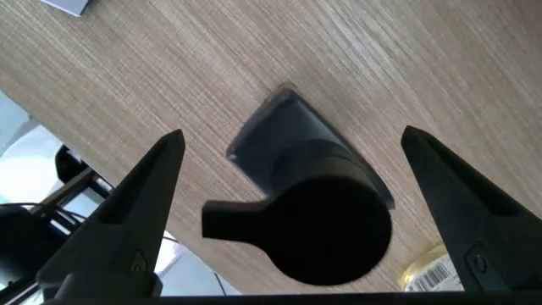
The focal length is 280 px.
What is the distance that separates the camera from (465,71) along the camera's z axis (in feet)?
0.561

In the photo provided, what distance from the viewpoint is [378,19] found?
165mm

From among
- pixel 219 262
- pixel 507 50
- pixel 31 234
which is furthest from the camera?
pixel 31 234

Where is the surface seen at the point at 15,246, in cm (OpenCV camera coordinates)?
(-50.5, 19.0, 54.5)

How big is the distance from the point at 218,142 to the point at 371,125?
0.102m

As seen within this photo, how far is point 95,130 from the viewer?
0.618ft

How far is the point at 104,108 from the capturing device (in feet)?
0.605

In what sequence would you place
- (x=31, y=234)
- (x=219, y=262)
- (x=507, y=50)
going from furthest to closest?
(x=31, y=234) → (x=219, y=262) → (x=507, y=50)

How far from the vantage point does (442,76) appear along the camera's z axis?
0.172 metres

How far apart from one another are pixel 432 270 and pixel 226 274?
155 mm

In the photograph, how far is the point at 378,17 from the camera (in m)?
0.165

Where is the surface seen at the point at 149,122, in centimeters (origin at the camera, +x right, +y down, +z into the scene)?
(-8.1, -1.9, 18.6)

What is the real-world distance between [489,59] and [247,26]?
0.150 m

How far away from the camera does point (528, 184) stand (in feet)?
0.613

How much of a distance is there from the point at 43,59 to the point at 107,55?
1.69 inches

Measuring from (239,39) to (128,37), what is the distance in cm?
7.0

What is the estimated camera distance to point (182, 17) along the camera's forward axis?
169 millimetres

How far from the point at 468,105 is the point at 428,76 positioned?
0.108 feet

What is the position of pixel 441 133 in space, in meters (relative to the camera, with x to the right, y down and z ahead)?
(0.113, -0.011, 0.181)

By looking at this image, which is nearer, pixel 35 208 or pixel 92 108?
pixel 92 108

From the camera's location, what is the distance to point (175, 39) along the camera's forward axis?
0.566ft
